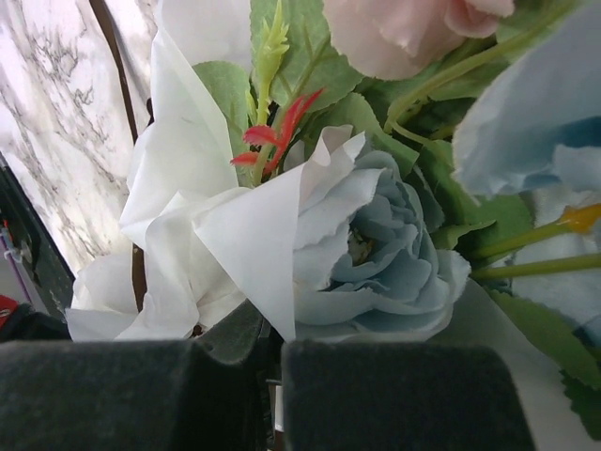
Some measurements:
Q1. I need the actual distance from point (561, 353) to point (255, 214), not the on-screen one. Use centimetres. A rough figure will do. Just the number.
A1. 9

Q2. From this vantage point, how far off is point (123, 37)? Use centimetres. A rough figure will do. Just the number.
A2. 20

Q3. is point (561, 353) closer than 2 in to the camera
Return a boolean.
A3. false

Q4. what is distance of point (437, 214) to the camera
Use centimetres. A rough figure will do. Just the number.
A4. 10

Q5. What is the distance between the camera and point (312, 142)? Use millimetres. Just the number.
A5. 110

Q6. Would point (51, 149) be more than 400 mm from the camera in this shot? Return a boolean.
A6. false

